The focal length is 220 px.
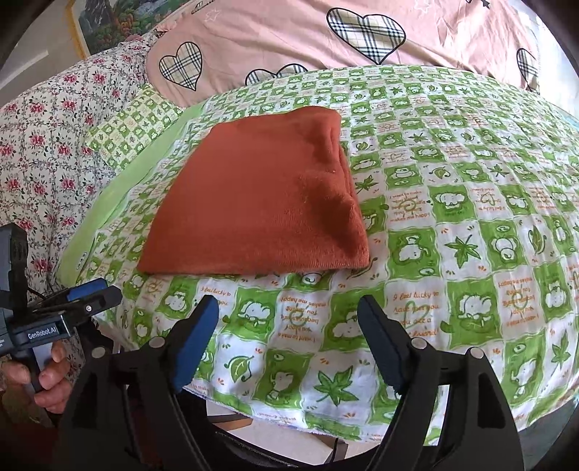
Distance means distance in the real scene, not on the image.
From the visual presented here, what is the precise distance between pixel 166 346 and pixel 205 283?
0.13 meters

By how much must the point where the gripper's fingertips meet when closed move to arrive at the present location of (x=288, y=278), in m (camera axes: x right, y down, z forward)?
(0.000, -0.007, 0.049)

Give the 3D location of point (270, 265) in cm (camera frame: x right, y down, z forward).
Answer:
(-1.3, 1.7, 16.6)

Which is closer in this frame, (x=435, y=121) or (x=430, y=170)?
(x=430, y=170)

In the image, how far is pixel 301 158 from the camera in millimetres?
224

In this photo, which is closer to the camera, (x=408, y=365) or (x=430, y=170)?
(x=408, y=365)

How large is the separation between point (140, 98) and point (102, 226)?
1.778ft

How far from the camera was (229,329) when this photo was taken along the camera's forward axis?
6.40 inches

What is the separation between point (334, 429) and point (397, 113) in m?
0.42

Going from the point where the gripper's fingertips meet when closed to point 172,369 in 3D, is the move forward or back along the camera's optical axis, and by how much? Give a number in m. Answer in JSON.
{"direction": "back", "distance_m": 0.067}

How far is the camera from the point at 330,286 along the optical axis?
0.16 m

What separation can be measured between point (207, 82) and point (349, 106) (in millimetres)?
503

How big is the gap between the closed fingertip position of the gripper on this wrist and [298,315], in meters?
0.03

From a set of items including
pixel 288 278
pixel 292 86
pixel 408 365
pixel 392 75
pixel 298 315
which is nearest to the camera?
pixel 408 365

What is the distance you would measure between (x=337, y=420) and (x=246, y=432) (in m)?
0.72

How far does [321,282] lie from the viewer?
168mm

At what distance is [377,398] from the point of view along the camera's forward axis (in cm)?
9.4

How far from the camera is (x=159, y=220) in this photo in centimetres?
23.1

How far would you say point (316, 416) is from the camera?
109mm

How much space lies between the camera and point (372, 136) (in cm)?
28.0

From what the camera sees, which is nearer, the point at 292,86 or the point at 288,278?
the point at 288,278

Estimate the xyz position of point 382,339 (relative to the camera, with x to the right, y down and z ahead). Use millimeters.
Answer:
(38, 40, 79)

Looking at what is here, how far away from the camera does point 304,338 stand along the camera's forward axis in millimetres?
143

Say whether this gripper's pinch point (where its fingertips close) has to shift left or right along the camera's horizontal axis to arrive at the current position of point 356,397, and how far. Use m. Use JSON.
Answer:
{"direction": "right", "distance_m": 0.038}

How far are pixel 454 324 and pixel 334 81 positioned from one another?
53.4 centimetres

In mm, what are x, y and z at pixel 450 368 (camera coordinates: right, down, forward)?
(62, 48, 58)

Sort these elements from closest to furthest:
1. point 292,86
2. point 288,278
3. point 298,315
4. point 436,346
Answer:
point 436,346, point 298,315, point 288,278, point 292,86
